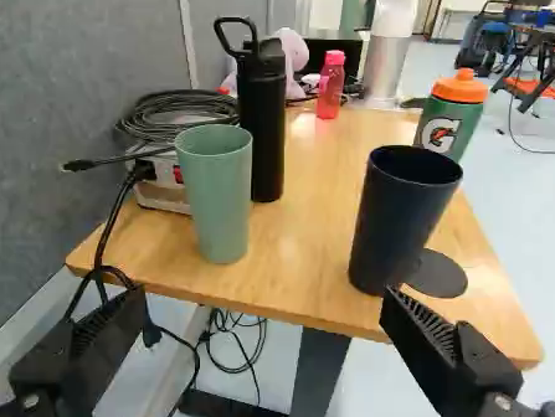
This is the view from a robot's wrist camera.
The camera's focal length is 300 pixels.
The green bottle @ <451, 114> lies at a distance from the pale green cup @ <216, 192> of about 339 millimeters.
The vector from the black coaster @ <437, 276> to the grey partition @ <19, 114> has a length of 581 millimeters.
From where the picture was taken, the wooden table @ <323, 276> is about 400 millimeters away.
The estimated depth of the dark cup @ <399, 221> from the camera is 299 millimeters.
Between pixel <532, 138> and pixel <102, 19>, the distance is 3380 millimeters.
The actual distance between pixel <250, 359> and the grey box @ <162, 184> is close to 779 millimeters.
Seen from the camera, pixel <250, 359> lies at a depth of 1000 millimeters.
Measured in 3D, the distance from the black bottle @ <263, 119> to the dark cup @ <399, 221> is 249 millimeters.
